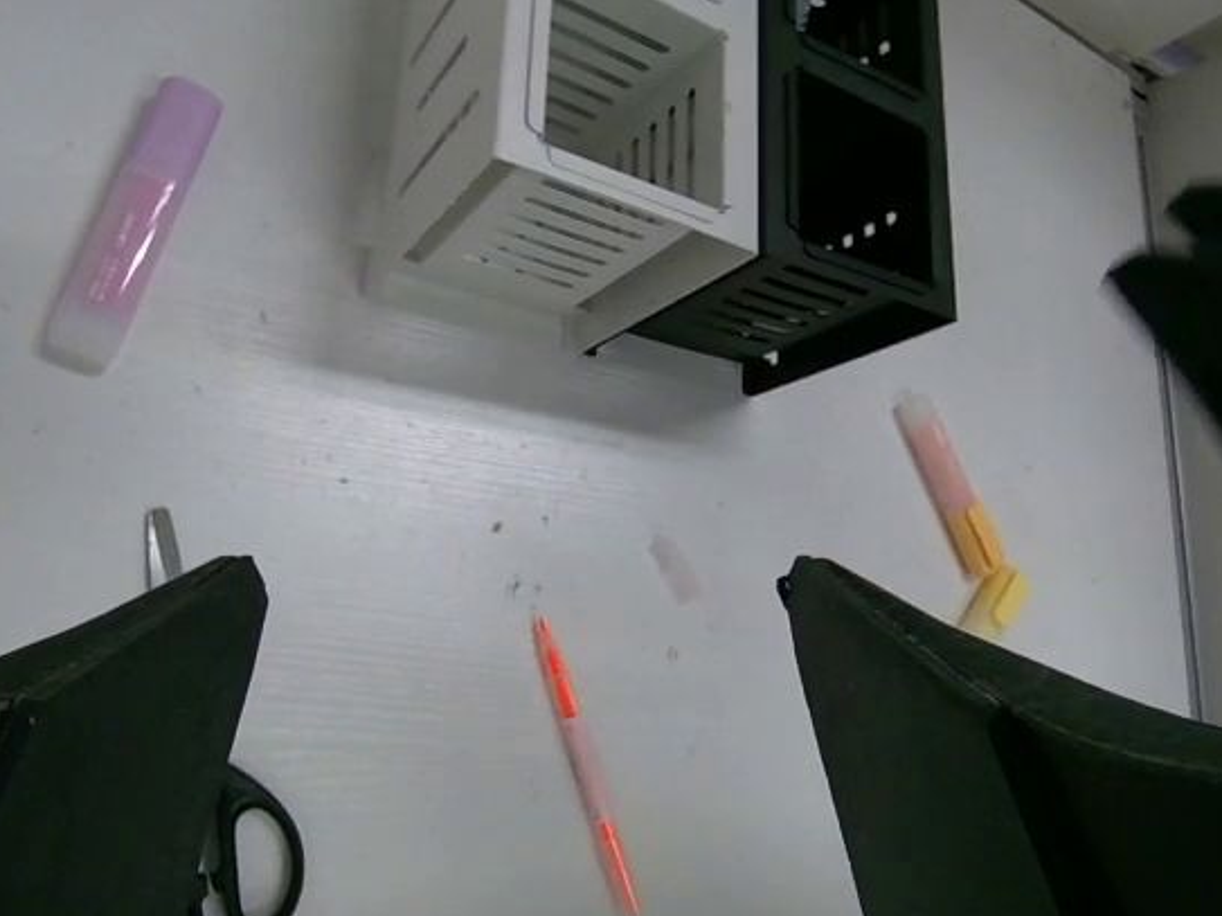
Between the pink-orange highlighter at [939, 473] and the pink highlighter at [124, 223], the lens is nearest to the pink highlighter.
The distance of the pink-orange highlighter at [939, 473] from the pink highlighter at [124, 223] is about 0.453 m.
